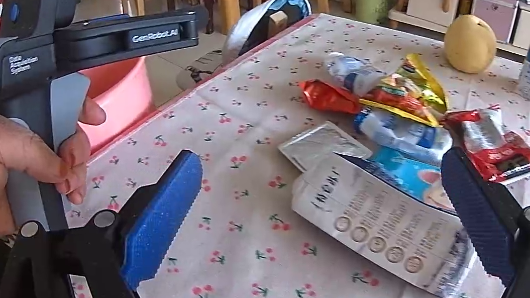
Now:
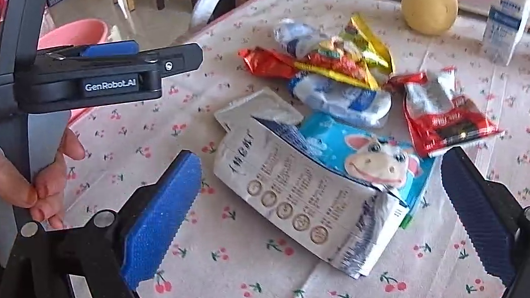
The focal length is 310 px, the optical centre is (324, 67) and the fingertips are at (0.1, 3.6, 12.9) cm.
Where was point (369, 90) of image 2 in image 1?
[430, 126]
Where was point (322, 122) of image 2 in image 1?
[393, 158]
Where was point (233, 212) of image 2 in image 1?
[313, 248]
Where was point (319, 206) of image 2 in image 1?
[412, 238]
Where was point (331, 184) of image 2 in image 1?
[426, 217]
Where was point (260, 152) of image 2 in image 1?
[347, 188]
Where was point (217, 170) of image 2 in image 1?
[296, 206]
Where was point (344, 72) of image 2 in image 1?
[409, 109]
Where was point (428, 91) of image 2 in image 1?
[482, 128]
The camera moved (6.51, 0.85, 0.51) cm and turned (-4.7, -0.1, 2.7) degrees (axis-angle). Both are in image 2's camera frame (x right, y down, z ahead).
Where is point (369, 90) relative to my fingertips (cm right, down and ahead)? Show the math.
Match in image 1: (430, 126)
Lens distortion: too large to triangulate
Depth by eye ≈ 28.6 cm
Right of the camera = (x - centre x) * depth / focal length = (369 - 324) * 28.6 / 310 = 4.2 cm
Down from the camera = (y - centre y) * depth / focal length = (90 - 67) * 28.6 / 310 = 2.1 cm
Offset = (right, down, depth) - fingertips = (4.2, 2.1, 28.6) - (0.1, 3.6, 12.9) = (4.1, -1.5, 15.7) cm
If I closed now, would that point be between the fingertips? no
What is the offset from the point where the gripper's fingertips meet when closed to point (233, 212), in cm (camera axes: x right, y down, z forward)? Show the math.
Match in image 1: (313, 248)
Lens distortion: too large to triangulate
Depth by eye ≈ 20.2 cm
Right of the camera ≈ -6.6 cm
Down from the camera ≈ 10.6 cm
Offset = (right, down, depth) - fingertips = (-6.6, 10.6, 20.2) - (0.1, 3.6, 12.9) = (-6.7, 7.0, 7.3) cm
If I closed now, would that point be between the fingertips? no
